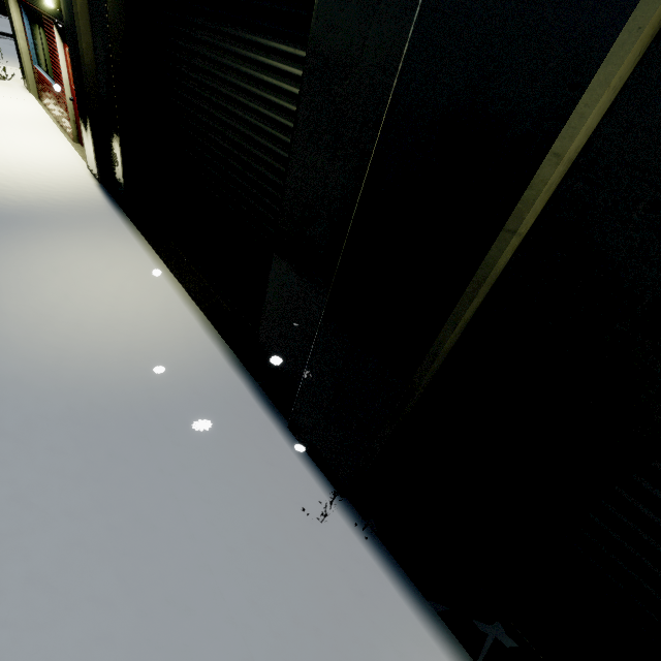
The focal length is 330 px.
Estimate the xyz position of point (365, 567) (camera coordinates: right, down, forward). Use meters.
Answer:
(0.29, 1.97, 2.75)

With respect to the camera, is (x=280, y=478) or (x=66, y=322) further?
(x=66, y=322)

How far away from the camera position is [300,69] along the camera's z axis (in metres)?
2.95

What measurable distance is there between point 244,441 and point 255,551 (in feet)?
3.25

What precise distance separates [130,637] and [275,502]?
4.03 ft

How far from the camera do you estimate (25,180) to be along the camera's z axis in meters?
6.33

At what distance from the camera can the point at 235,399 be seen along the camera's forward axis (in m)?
3.72

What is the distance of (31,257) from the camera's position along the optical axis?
463 centimetres

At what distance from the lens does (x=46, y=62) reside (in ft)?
31.1

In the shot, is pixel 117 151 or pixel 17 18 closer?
pixel 117 151

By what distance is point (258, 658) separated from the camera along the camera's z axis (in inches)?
85.4

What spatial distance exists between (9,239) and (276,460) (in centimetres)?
516

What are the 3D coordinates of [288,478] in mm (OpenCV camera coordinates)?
(-401, 1421, 3168)

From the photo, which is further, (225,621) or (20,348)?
(20,348)

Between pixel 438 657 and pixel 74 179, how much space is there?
9434 millimetres

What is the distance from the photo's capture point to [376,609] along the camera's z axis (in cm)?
254

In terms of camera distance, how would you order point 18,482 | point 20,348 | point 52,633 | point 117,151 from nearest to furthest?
1. point 52,633
2. point 18,482
3. point 20,348
4. point 117,151

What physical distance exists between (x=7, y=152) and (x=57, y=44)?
2929mm

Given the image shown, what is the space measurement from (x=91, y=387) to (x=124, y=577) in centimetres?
183

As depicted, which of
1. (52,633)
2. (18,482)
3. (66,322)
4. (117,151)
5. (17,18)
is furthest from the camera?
(17,18)

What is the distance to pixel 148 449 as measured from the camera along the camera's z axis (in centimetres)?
301

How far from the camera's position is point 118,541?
2451 millimetres

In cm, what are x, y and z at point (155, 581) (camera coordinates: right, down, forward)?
(-124, 178, 234)
